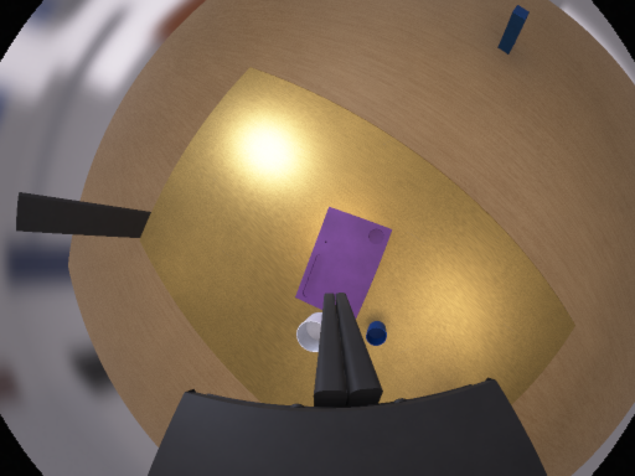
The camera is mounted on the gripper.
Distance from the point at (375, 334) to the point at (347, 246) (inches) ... 7
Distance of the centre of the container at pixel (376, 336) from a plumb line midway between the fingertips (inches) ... 5
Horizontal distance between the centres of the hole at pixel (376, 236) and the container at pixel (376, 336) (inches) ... 7
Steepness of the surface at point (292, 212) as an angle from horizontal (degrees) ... 0
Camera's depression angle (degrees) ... 74
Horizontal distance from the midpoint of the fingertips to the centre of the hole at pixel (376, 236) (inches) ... 2
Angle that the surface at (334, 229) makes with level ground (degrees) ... 0
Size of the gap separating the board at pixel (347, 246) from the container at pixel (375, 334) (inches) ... 1
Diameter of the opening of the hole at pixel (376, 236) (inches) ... 1
